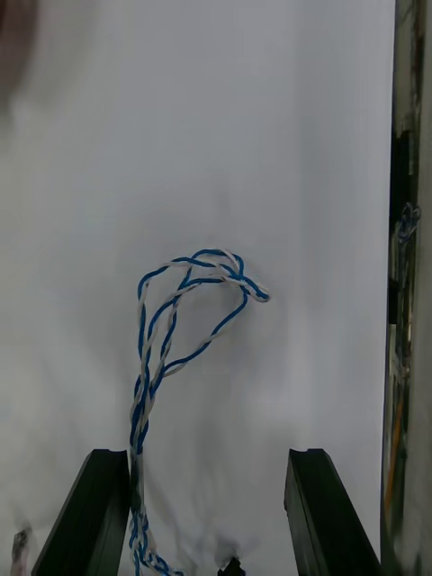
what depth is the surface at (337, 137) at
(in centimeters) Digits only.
9.7
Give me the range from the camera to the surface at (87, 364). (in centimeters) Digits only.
12.8
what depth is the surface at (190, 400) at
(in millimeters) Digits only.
128
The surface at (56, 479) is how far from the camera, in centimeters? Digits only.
14.7
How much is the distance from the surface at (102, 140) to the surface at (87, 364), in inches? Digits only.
3.0
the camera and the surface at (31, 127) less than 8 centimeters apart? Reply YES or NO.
NO
